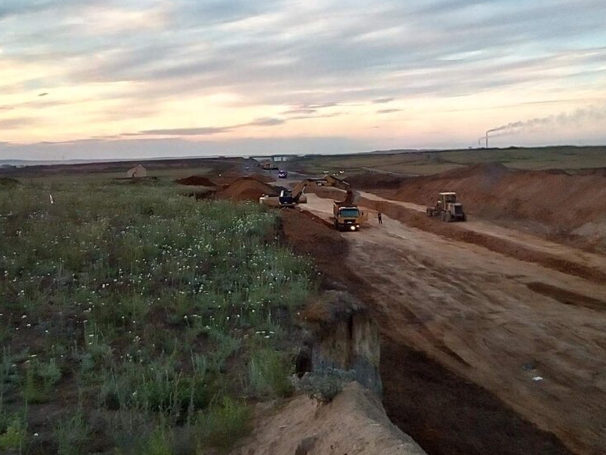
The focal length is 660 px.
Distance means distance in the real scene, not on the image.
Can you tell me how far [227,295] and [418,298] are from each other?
11.0 m

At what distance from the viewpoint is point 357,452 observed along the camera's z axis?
521cm

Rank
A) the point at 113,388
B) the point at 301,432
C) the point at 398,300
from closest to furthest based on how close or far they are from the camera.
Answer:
the point at 301,432
the point at 113,388
the point at 398,300

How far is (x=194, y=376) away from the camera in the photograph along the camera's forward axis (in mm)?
7712

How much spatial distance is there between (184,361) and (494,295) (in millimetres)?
15629

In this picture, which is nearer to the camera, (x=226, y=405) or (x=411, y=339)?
(x=226, y=405)

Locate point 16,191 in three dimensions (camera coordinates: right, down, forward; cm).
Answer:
(-1473, -184, 3331)

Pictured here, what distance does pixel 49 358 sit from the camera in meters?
8.68

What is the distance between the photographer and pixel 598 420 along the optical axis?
12.3m

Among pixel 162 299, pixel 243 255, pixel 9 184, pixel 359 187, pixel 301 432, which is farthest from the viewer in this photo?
pixel 359 187

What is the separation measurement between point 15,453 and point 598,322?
17064 mm

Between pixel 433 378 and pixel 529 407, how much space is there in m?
2.01

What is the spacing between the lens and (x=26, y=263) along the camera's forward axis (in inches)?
530

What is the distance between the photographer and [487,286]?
23.7 m

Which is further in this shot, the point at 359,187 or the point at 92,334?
the point at 359,187

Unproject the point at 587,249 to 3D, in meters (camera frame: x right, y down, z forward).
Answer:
(13.52, 1.02, 31.87)

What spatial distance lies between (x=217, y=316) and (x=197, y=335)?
2.56ft

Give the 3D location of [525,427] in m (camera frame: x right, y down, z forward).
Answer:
(3.85, 3.46, 11.67)

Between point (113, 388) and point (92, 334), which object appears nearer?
point (113, 388)

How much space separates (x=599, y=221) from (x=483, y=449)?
2773 centimetres

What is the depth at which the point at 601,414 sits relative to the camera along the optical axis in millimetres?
12502

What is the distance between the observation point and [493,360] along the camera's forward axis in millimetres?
15519

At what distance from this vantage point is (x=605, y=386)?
1396cm
